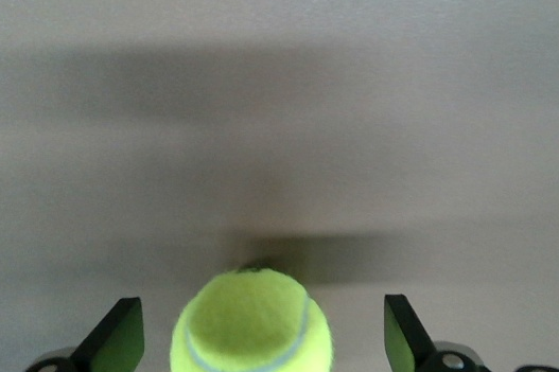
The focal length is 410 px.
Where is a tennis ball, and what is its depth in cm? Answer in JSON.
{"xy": [251, 346], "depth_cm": 15.6}
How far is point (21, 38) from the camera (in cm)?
17.0
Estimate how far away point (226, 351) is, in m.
0.155
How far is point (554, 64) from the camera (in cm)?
17.1
